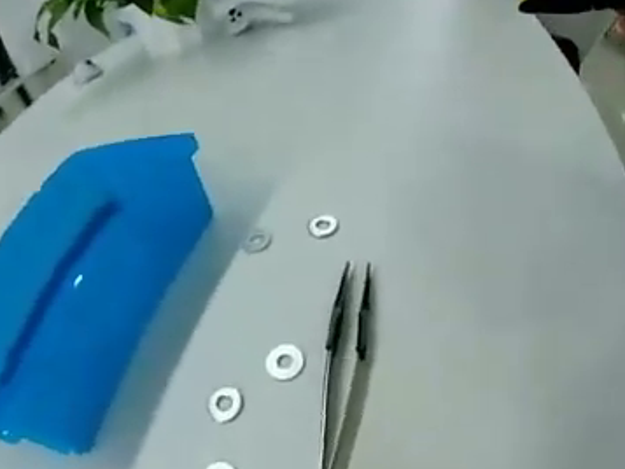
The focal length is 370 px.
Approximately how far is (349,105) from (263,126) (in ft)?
0.228

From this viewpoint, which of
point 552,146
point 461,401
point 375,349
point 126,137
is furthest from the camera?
point 126,137

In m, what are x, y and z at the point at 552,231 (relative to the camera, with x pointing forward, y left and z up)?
(0.175, -0.131, 0.010)

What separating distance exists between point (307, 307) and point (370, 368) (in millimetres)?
41

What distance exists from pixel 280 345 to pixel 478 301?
0.090 m

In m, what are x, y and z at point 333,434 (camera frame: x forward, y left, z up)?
(0.121, -0.008, -0.073)

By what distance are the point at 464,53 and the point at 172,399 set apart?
1.450 feet

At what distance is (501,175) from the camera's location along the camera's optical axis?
0.210 metres

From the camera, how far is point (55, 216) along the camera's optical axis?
0.679 ft

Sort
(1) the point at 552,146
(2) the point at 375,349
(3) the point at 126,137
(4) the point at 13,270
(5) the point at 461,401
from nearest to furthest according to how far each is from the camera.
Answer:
1. (5) the point at 461,401
2. (2) the point at 375,349
3. (4) the point at 13,270
4. (1) the point at 552,146
5. (3) the point at 126,137

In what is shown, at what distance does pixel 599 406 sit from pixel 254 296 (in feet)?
0.541

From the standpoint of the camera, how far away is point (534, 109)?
0.273m

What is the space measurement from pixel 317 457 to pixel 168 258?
0.401ft

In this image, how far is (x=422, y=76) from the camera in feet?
1.066

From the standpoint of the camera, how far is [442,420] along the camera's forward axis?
11.8 centimetres

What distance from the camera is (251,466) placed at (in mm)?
116

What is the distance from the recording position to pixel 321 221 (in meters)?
0.199

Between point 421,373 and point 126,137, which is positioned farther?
point 126,137

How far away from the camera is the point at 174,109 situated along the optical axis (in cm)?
35.5

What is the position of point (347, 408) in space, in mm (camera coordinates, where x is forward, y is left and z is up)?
(127, -13, -65)

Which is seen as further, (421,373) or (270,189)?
(270,189)

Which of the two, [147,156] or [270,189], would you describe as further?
[270,189]

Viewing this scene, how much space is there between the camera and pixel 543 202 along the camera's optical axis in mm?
191
